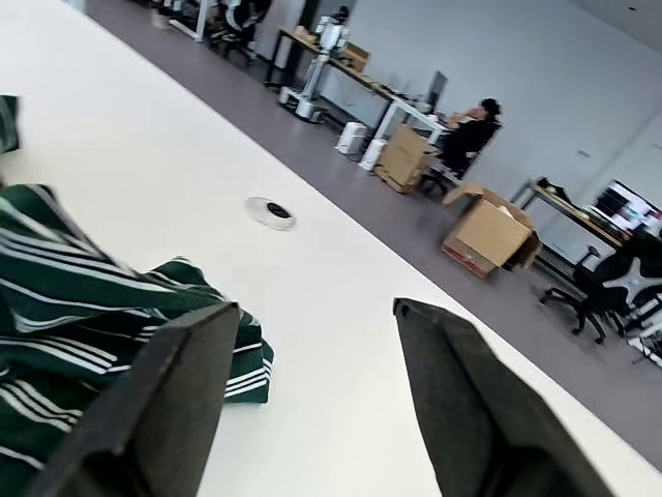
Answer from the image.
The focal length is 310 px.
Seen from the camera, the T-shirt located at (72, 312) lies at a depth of 149 mm.
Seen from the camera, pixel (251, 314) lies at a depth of 258 mm.
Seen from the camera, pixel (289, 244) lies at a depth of 357 mm.
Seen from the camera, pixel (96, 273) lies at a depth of 151 mm.
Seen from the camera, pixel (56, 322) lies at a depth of 149 mm.
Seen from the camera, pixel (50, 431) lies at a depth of 135 mm.
